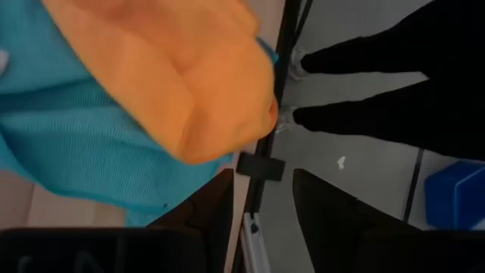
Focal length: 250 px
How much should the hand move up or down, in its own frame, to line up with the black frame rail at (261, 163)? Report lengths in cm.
Down 6.6 cm
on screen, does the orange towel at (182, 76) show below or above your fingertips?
Above
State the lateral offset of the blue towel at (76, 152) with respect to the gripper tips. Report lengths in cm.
Left 14.6 cm
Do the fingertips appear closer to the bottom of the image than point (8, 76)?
Yes
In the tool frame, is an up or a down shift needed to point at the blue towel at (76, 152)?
Down
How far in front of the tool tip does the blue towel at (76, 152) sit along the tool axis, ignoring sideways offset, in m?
Approx. 0.083 m
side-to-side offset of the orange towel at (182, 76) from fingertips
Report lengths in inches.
Left 2.4 in
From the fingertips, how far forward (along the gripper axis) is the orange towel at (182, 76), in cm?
Approx. 10.8 cm
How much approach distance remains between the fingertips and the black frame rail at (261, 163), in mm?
Approx. 157 mm
